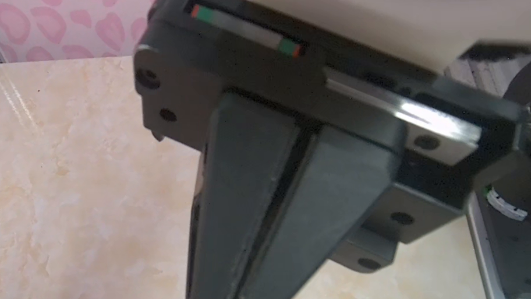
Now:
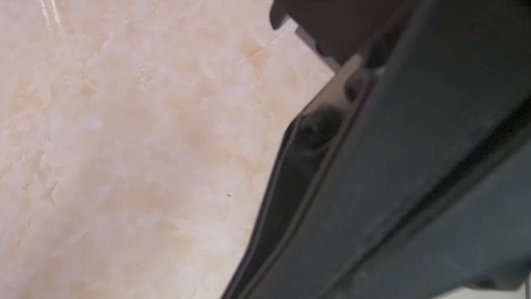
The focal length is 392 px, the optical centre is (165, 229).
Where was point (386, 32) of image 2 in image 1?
moved
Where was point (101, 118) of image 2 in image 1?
[78, 191]
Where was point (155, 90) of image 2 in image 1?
[120, 156]
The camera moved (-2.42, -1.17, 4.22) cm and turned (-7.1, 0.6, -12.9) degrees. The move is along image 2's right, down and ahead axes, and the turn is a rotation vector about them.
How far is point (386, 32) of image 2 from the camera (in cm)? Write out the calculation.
In image 1: it moved, so can't triangulate
Estimated depth ≈ 7.0 cm
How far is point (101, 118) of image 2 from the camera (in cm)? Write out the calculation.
In image 1: (78, 191)
Lens distortion: small, but non-square pixels can throw off triangulation
Estimated depth ≈ 44.7 cm
